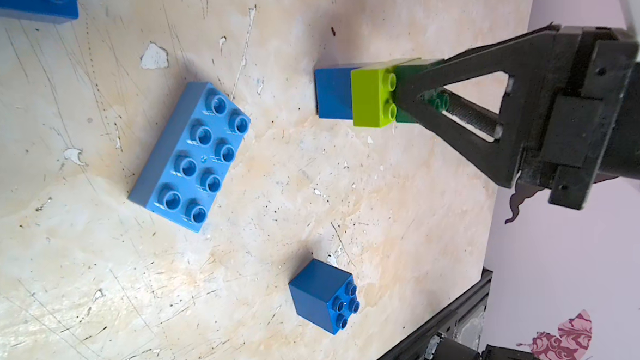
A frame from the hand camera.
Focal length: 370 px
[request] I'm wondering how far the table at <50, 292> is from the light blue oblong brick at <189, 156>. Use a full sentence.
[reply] The vector from the light blue oblong brick at <189, 156> to the table at <50, 292> has a length of 3 in.
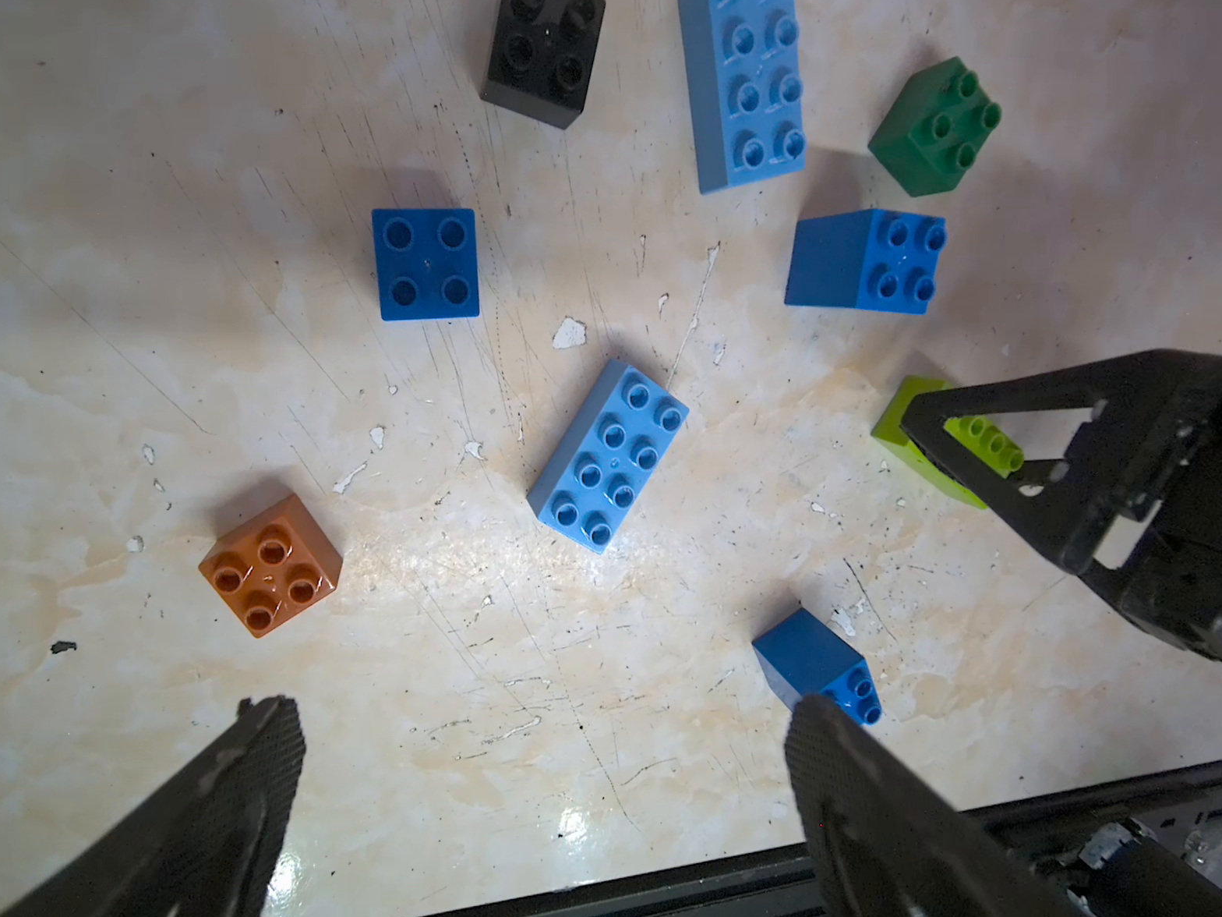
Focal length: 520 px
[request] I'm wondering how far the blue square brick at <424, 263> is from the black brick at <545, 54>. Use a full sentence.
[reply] The vector from the black brick at <545, 54> to the blue square brick at <424, 263> has a length of 3 in.
